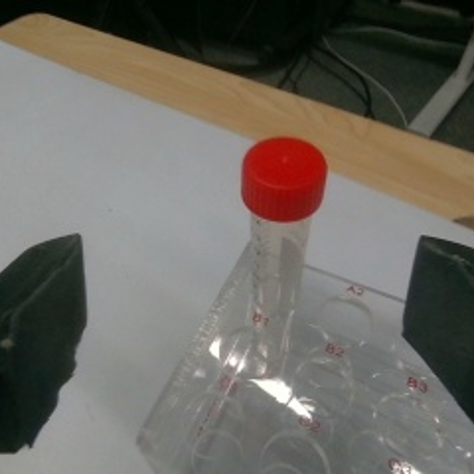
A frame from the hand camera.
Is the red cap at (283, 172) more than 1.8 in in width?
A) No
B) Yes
A
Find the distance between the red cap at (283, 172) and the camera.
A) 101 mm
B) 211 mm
A
